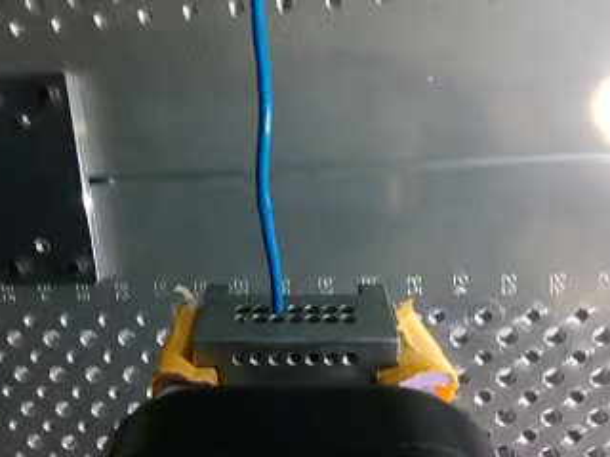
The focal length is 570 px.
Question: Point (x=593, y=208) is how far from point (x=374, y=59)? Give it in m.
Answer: 0.110

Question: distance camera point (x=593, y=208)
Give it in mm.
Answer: 244

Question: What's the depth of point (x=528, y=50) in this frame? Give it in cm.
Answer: 23.4

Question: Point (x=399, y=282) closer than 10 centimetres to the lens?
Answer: no

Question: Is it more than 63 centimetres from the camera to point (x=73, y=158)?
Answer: no

